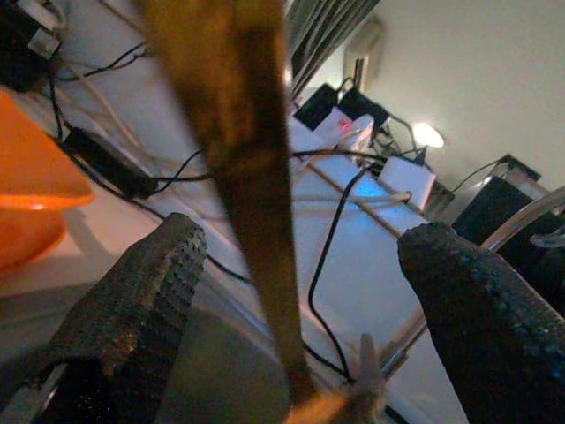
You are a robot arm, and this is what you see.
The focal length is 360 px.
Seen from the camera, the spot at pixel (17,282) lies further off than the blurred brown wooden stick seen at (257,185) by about 6.5 inches.
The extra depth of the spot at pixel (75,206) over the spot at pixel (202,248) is 4.6 inches.
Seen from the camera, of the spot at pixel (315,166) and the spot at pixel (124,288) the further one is the spot at pixel (315,166).
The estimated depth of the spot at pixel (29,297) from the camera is 8.4 inches.
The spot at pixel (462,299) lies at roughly 2.9 inches from the camera.
